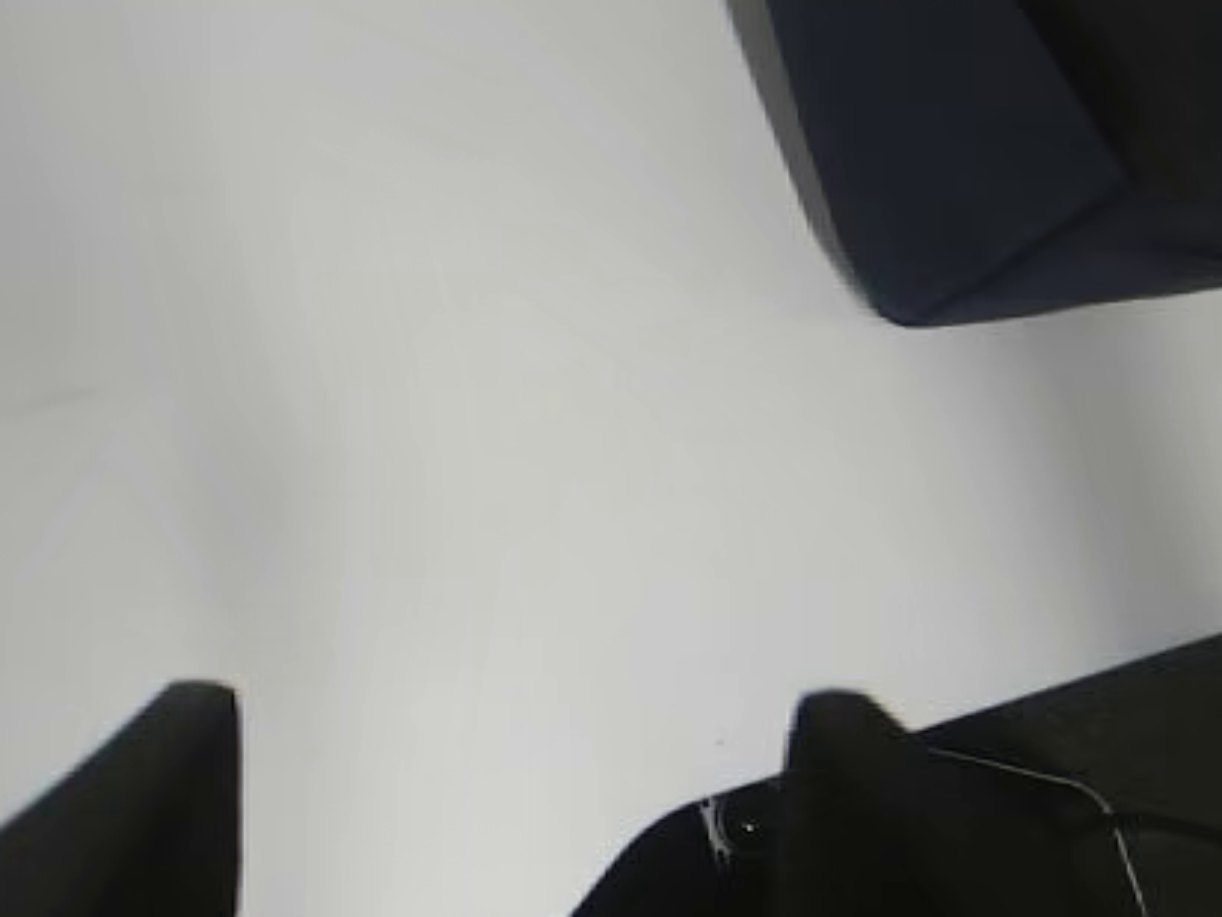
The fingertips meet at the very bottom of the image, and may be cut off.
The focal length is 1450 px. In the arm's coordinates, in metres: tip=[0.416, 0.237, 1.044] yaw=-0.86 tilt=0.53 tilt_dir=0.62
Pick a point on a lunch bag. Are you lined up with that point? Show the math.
Lunch bag: at (1036, 60)
Where the gripper would land: (460, 780)
Offset right in the image ≈ 0.127 m
Offset up in the image ≈ 0.164 m
Image right, in the arm's axes = (cos(yaw), sin(yaw)) = (cos(-0.86), sin(-0.86)) = (0.652, -0.758)
Image up, in the arm's axes = (-sin(yaw), cos(yaw)) = (0.758, 0.652)
Move = offset right · image right + offset up · image up = 0.127 · (0.652, -0.758) + 0.164 · (0.758, 0.652) = (0.207, 0.011) m
Target = tip + move = (0.416, 0.237) + (0.207, 0.011) = (0.623, 0.248) m
Distance to move = √(0.207² + 0.011²) = 0.207 m
Lined up (within 0.02 m)? 0.207 ≥ 0.02, so no
